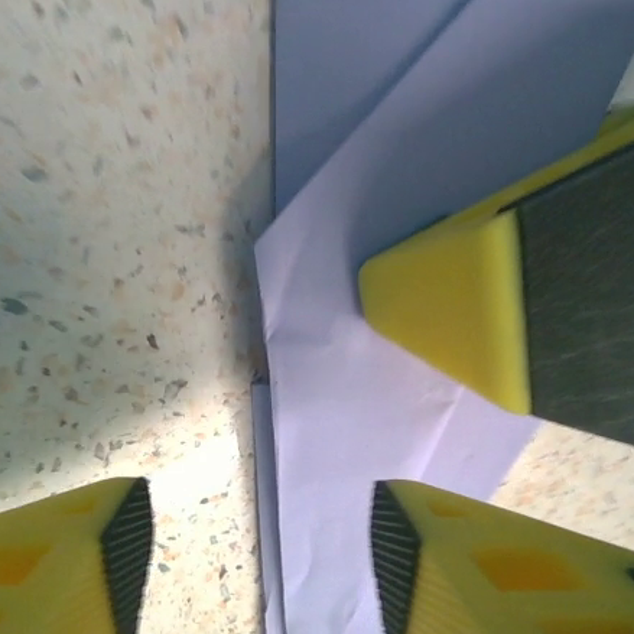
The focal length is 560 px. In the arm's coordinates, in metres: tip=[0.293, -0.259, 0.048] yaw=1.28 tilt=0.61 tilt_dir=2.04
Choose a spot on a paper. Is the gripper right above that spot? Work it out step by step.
Paper: pixel (510, 87)
Spot straight below the gripper: (181, 438)
Offset right in the image ≈ 0.092 m
Offset up in the image ≈ 0.089 m
Image right, in the arm's axes = (cos(yaw), sin(yaw)) = (cos(1.28), sin(1.28)) = (0.287, 0.958)
Image up, in the arm's axes = (-sin(yaw), cos(yaw)) = (-0.958, 0.287)
Move = offset right · image right + offset up · image up = 0.092 · (0.287, 0.958) + 0.089 · (-0.958, 0.287) = (-0.059, 0.114) m
New position = tip + move = (0.293, -0.259) + (-0.059, 0.114) = (0.234, -0.145) m
Distance to move = √((-0.059)² + 0.114²) = 0.128 m
Lined up (within 0.02 m)? 0.128 ≥ 0.02, so no
